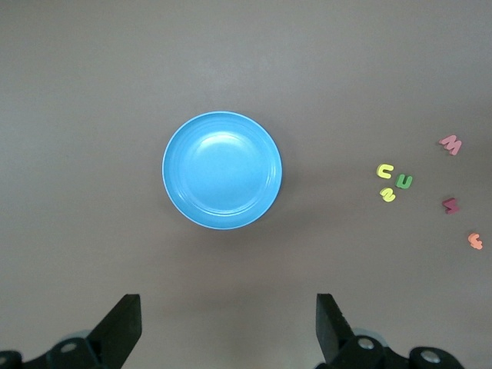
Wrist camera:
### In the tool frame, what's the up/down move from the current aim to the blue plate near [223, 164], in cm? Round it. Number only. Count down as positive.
-7

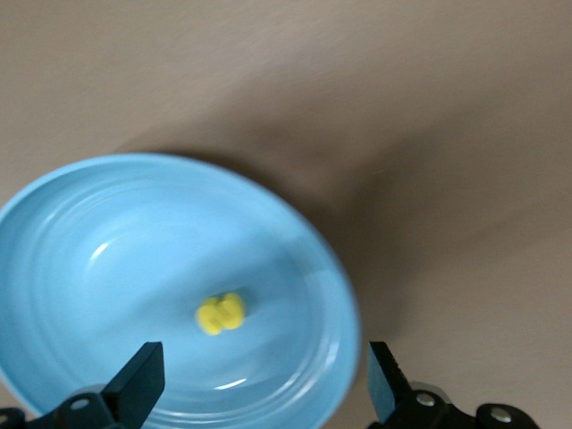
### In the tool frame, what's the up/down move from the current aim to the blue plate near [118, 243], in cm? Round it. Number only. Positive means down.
-5

